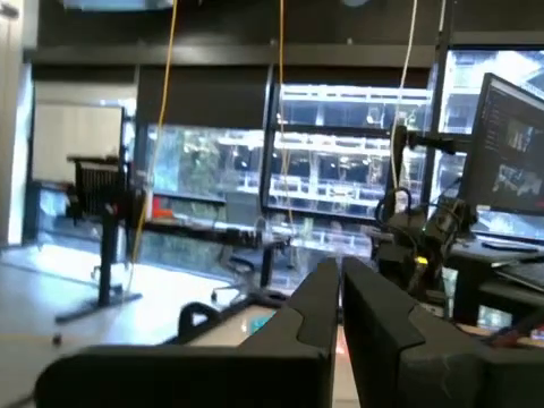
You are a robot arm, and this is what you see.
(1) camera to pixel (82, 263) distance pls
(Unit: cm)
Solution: ~366 cm
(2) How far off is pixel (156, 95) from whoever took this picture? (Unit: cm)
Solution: ~349 cm
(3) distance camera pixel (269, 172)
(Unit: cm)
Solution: ~329 cm
